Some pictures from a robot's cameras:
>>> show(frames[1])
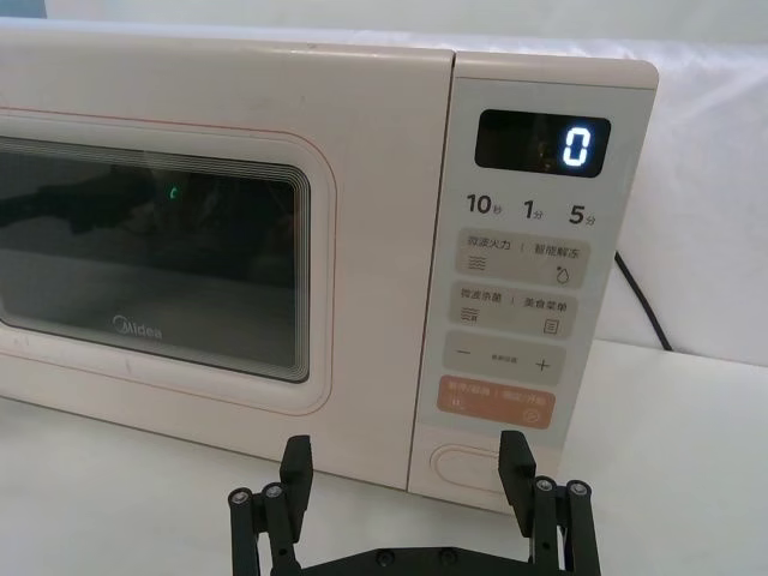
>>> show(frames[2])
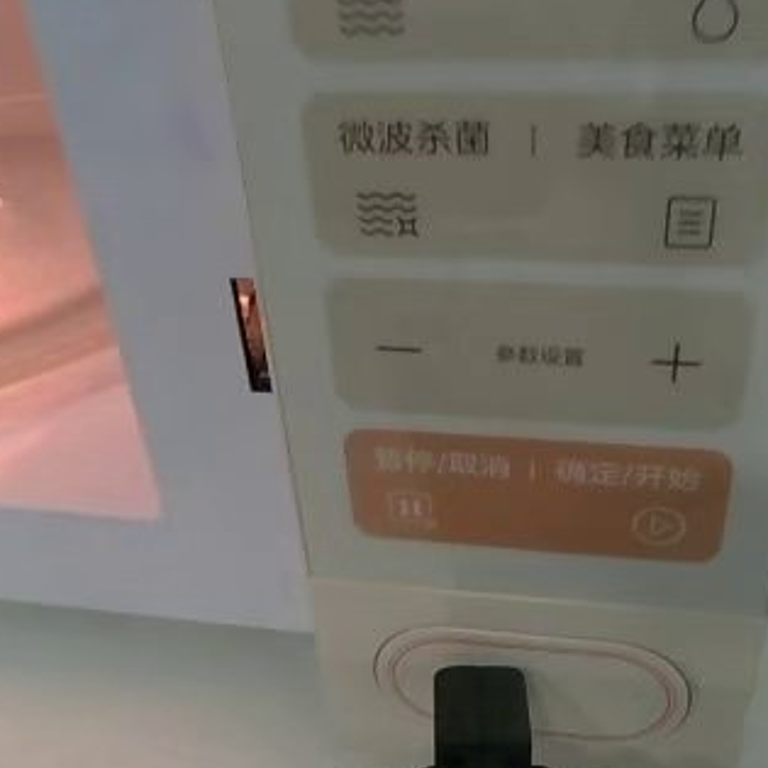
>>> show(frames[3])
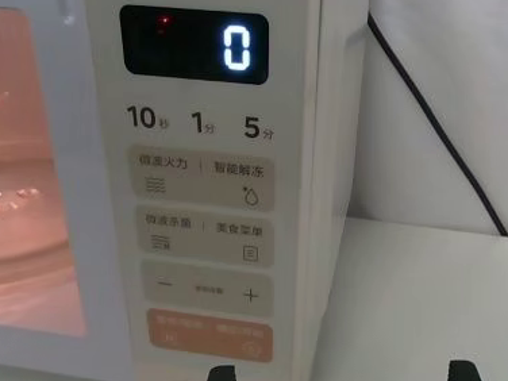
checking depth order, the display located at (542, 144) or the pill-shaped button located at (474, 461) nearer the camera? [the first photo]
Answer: Looks like the display.
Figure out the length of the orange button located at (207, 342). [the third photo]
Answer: I'd put the orange button located at (207, 342) at 0.059m.
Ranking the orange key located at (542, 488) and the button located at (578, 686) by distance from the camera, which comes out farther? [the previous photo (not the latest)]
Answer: Looks like the button.
